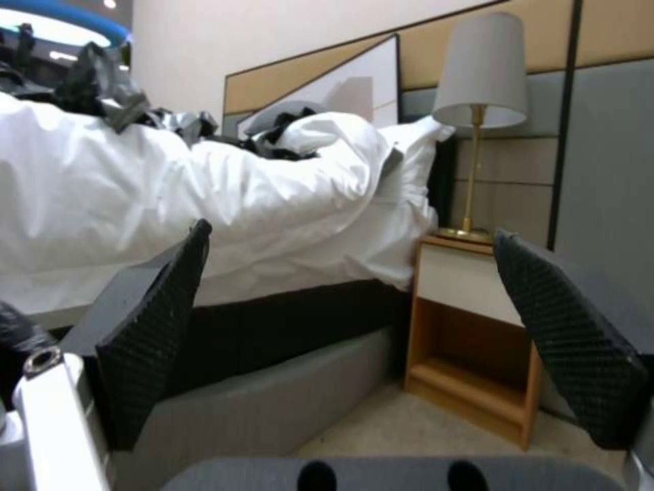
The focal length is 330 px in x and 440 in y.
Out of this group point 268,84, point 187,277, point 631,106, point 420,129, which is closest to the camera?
point 187,277

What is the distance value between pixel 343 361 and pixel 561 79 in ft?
3.319

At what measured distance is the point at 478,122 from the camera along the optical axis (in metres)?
1.138

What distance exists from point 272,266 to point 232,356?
0.156 meters

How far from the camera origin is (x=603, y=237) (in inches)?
41.25

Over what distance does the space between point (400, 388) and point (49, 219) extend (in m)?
1.065

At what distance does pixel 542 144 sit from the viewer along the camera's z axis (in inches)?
45.24

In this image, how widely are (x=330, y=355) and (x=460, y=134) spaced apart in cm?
89.4

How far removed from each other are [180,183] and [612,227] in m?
1.237

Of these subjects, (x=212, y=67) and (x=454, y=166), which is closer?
(x=454, y=166)

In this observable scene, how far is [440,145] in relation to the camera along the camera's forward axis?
136.6cm

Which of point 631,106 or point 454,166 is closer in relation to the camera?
point 631,106

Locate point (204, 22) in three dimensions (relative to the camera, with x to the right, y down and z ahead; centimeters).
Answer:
(-96.7, -131.3, 258.5)

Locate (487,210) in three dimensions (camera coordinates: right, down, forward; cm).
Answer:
(61.5, -10.5, 127.7)

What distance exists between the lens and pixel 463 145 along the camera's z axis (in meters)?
1.324

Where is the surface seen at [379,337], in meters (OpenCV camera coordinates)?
(0.169, 0.225, 1.096)

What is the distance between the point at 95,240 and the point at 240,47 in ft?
7.154

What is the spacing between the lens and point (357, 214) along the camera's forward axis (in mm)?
856

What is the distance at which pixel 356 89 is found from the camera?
1.585 metres

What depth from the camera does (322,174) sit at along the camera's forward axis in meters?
0.762

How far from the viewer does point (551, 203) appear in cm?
113.8

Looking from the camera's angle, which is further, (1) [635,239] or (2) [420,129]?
(2) [420,129]

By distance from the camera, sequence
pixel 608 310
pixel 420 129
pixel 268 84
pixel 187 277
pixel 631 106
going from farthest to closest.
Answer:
pixel 268 84
pixel 420 129
pixel 631 106
pixel 187 277
pixel 608 310
